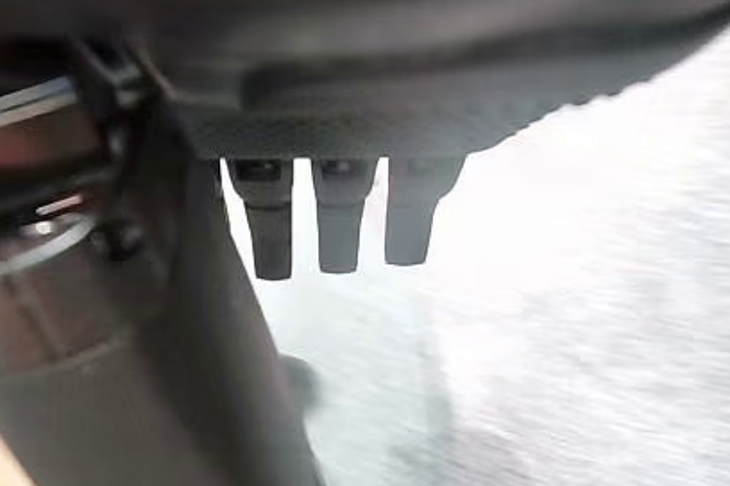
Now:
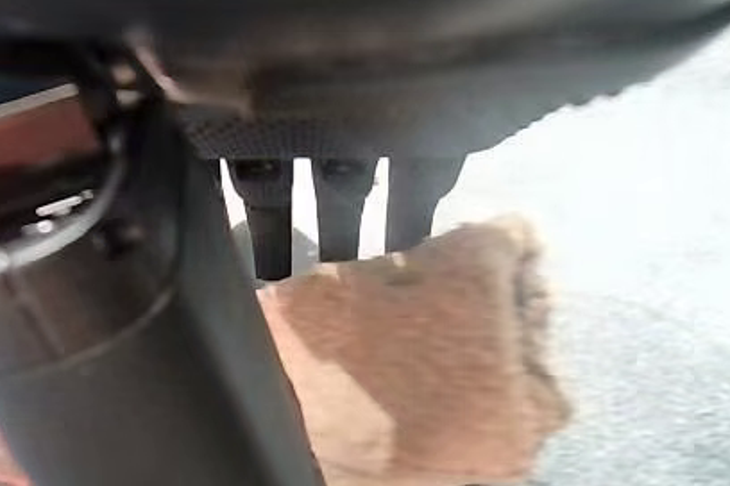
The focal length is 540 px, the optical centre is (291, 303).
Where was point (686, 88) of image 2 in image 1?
[508, 198]
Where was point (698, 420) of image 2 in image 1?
[394, 452]
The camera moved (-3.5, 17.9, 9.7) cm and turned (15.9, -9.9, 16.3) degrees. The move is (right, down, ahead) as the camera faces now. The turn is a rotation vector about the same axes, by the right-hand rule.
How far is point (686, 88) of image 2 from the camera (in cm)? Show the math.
Match in image 1: (508, 198)
Lens distortion: small
With the camera's turn undone = (508, 198) rotated by (-15.9, 9.9, -16.3) degrees = (595, 272)
Shift in y = 272 - 88 = 184 px
Pixels from centre = 272 - 303 = -31 px
Depth = (focal length × move down - pixels from centre × move ahead) / shift = (540 × 17.9 - (-31) × 9.7) / 184 = (9666 - (-300.7)) / 184 = 9966.7 / 184 = 54.2 cm
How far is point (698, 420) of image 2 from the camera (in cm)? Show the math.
Match in image 1: (394, 452)
Lens distortion: small
With the camera's turn undone = (394, 452) rotated by (-15.9, 9.9, -16.3) degrees = (584, 587)
Shift in y = 587 - 420 = 167 px
Pixels from centre = 587 - 303 = 284 px
Depth = (focal length × move down - pixels from centre × move ahead) / shift = (540 × 17.9 - 284 × 9.7) / 167 = (9666 - 2754.8) / 167 = 6911.2 / 167 = 41.4 cm
